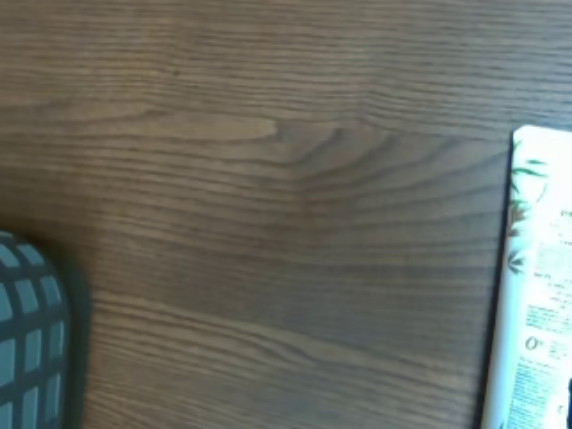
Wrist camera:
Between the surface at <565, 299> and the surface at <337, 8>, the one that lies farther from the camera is the surface at <337, 8>.
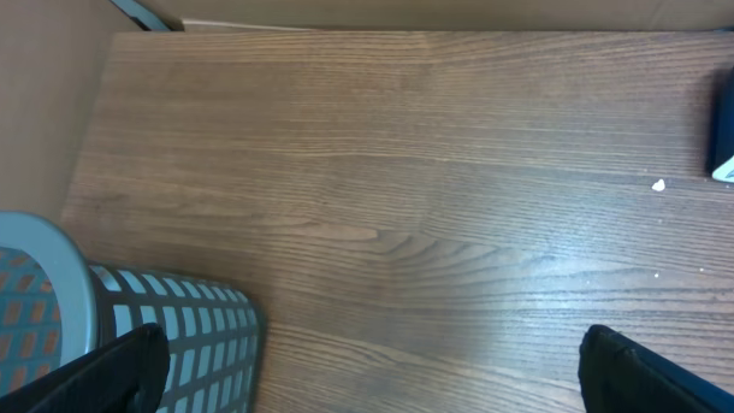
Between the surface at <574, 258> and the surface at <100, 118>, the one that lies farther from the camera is the surface at <100, 118>.
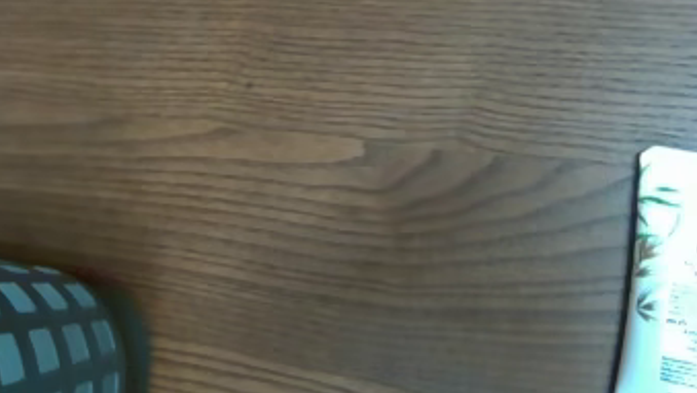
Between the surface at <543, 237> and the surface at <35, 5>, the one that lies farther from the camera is the surface at <35, 5>.
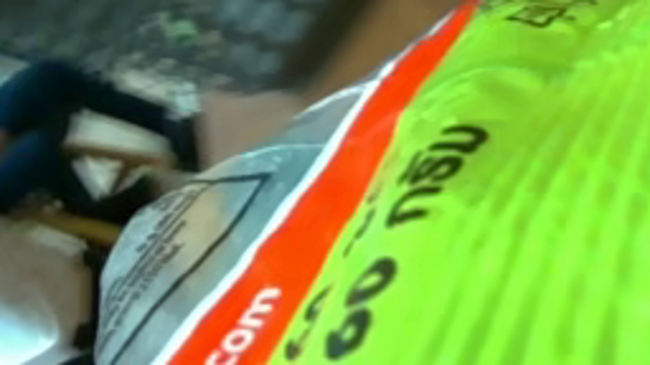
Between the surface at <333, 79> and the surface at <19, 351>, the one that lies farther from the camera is the surface at <333, 79>.
